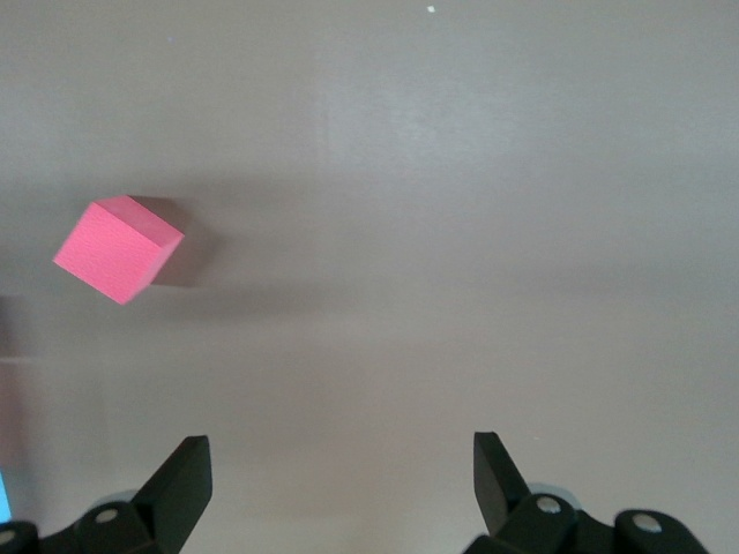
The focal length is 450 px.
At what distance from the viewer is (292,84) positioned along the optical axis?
385 millimetres

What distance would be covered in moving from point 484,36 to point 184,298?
363 millimetres

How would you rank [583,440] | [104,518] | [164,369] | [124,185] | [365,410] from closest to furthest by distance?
[104,518] → [124,185] → [164,369] → [365,410] → [583,440]

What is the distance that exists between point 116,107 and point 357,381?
335mm

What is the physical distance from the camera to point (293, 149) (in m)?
0.399

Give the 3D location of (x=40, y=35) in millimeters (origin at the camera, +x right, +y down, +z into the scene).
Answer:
(-265, -195, 355)

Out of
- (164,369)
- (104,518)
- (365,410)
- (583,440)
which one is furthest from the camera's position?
(583,440)

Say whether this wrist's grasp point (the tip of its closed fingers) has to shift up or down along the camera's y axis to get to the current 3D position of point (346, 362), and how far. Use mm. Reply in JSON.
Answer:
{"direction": "down", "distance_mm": 26}

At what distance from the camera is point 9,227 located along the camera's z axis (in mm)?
390

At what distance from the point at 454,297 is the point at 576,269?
13.1 cm

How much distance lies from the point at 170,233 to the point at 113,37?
0.538 ft

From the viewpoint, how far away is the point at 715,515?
0.567 meters

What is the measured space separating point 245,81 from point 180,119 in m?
0.065

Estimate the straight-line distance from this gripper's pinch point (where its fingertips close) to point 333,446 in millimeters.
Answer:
342

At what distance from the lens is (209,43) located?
0.370 m

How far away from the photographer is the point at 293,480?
488 mm

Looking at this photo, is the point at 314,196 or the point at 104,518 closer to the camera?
the point at 104,518

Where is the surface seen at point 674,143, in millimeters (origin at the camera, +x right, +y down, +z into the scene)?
(297, -133, 434)

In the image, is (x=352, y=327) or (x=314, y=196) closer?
(x=314, y=196)

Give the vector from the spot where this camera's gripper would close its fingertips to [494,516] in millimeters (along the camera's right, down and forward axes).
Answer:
(45, 7, -40)

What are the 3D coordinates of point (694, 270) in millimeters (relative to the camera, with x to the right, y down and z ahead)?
(344, -9, 472)

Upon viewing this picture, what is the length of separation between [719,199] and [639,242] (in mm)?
93

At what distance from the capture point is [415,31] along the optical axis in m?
0.384

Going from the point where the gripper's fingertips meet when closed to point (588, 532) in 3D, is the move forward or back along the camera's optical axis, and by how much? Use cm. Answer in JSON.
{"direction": "back", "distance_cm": 6.4}

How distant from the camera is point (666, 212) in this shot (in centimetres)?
45.2

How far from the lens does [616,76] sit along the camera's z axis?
16.19 inches
